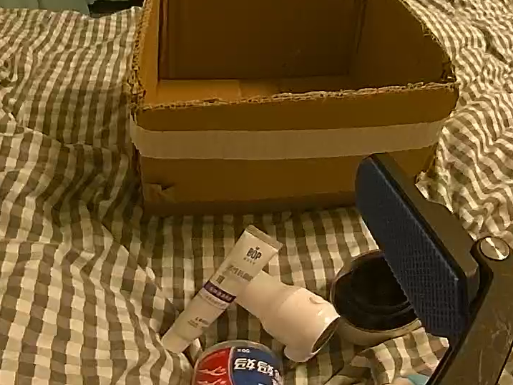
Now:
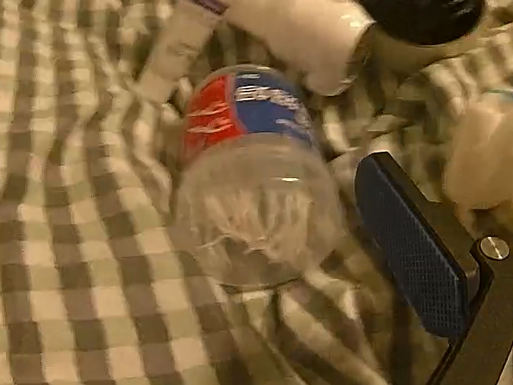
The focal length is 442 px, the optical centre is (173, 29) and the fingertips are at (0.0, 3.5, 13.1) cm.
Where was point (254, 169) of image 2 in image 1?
out of view
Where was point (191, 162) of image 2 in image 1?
out of view
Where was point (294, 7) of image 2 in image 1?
[283, 305]
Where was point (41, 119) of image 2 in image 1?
[101, 367]
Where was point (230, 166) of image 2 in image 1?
out of view
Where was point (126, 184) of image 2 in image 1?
out of view
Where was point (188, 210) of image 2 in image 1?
out of view
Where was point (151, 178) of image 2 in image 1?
out of view
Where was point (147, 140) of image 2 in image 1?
[166, 381]
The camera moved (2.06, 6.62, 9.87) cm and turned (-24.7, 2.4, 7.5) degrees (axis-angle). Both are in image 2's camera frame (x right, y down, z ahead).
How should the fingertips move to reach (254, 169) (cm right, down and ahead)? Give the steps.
Same point in image 1: out of view, so can't triangulate
Depth by eye: about 15.0 cm
Right of the camera: about 2.9 cm
Down from the camera: about 5.0 cm
Offset = (right, down, depth) - fingertips = (2.9, 5.0, 15.0) - (0.0, 3.5, 13.1) = (2.9, 1.5, 1.9) cm
If I closed now, would that point be between the fingertips? no
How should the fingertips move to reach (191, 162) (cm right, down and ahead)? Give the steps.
Same point in image 1: out of view, so can't triangulate
Depth by eye: about 16.7 cm
Right of the camera: about 0.7 cm
Down from the camera: about 5.2 cm
Offset = (right, down, depth) - fingertips = (0.7, 5.2, 16.7) - (0.0, 3.5, 13.1) = (0.7, 1.7, 3.6) cm
If I closed now, would that point be between the fingertips? no
